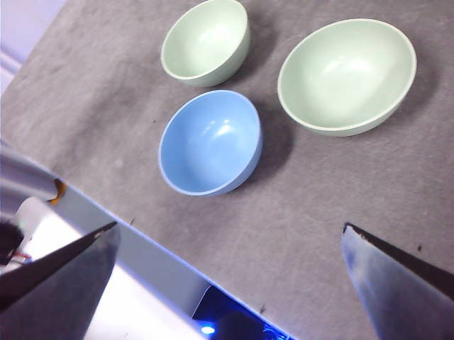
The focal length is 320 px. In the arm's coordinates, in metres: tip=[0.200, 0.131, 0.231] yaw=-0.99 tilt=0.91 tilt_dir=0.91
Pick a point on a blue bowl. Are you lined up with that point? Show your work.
Blue bowl: at (210, 145)
Where the gripper would land if it went straight down: (316, 291)
Gap right in the picture ~ -0.120 m
Gap up in the picture ~ 0.187 m
Picture right, in the arm's axes = (cos(yaw), sin(yaw)) = (cos(-0.99), sin(-0.99)) = (0.549, -0.836)
Picture up, in the arm's axes = (-sin(yaw), cos(yaw)) = (0.836, 0.549)
Move = gap right * picture right + gap up * picture up = -0.120 * (0.549, -0.836) + 0.187 * (0.836, 0.549) = (0.090, 0.203) m
Target = tip + move = (0.200, 0.131) + (0.090, 0.203) = (0.290, 0.334) m
Distance to move = sqrt(0.090**2 + 0.203**2) = 0.222 m
Lined up (within 0.02 m)? 0.222 >= 0.02, so no
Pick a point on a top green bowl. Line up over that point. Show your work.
Top green bowl: at (206, 46)
Where the gripper would land if it went straight down: (316, 291)
Gap right in the picture ~ -0.127 m
Gap up in the picture ~ 0.360 m
Picture right, in the arm's axes = (cos(yaw), sin(yaw)) = (cos(-0.99), sin(-0.99)) = (0.549, -0.836)
Picture up, in the arm's axes = (-sin(yaw), cos(yaw)) = (0.836, 0.549)
Move = gap right * picture right + gap up * picture up = -0.127 * (0.549, -0.836) + 0.360 * (0.836, 0.549) = (0.231, 0.304) m
Target = tip + move = (0.200, 0.131) + (0.231, 0.304) = (0.431, 0.435) m
Distance to move = sqrt(0.231**2 + 0.304**2) = 0.382 m
Lined up before the move (within 0.02 m)? 0.382 >= 0.02, so no
